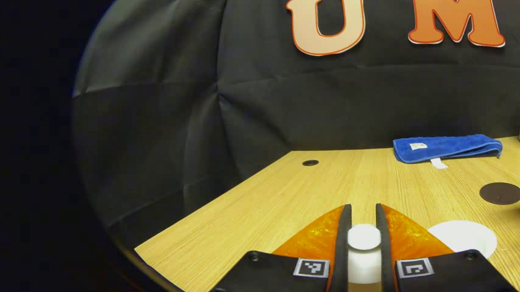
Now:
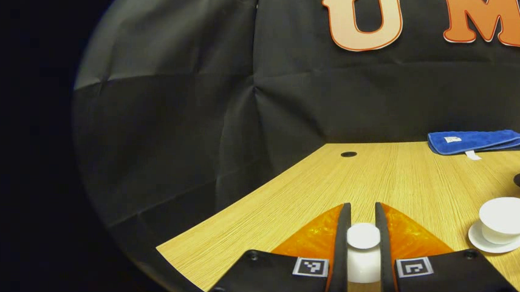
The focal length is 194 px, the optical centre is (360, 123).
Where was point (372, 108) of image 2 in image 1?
[334, 114]
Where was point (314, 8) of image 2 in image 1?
[279, 11]
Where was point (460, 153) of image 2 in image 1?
[424, 161]
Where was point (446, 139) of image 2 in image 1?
[412, 146]
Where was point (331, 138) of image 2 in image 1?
[296, 145]
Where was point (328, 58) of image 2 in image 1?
[290, 63]
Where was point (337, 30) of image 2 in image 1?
[299, 34]
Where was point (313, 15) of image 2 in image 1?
[277, 19]
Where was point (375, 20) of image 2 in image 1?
[338, 23]
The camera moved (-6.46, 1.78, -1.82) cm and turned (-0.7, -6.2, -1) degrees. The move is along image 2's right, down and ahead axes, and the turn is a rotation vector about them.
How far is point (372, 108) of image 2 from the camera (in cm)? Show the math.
Same point in image 1: (334, 114)
Lens distortion: small
With the camera's turn undone = (334, 114) rotated by (0.7, 6.2, 1) degrees = (355, 111)
Parallax in x = 355 - 372 = -17 px
Pixels from centre = 355 - 360 = -5 px
Depth = (focal length * move right - pixels from centre * move ahead) / parallax = (194 * (-6.46) - (-5) * (-1.82)) / (-17) = (-1253.24 - 9.1) / (-17) = -1262.34 / (-17) = 74.3 cm
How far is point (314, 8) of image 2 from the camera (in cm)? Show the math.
Same point in image 1: (279, 11)
Lens distortion: too large to triangulate
Depth: about 64.9 cm
